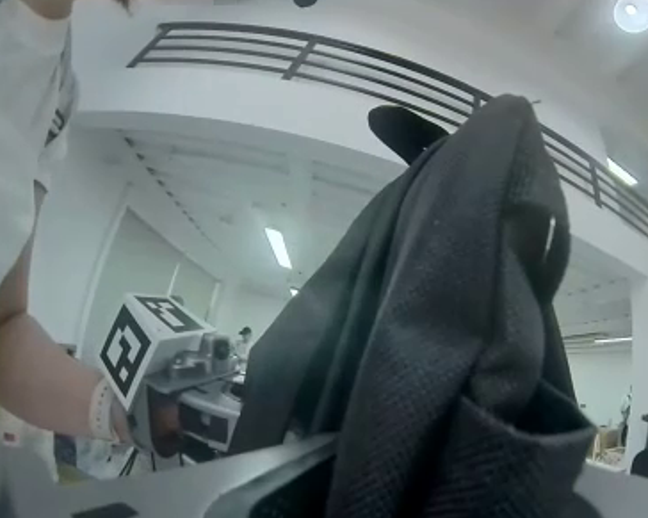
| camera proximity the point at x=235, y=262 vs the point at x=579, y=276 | the point at x=579, y=276 |
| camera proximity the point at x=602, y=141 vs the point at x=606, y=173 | the point at x=606, y=173 |
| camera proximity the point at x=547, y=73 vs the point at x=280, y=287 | the point at x=547, y=73 |
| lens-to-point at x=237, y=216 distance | 11.2 ft |
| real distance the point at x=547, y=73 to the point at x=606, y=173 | 4.9 ft |
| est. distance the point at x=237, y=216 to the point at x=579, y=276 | 14.1 ft |
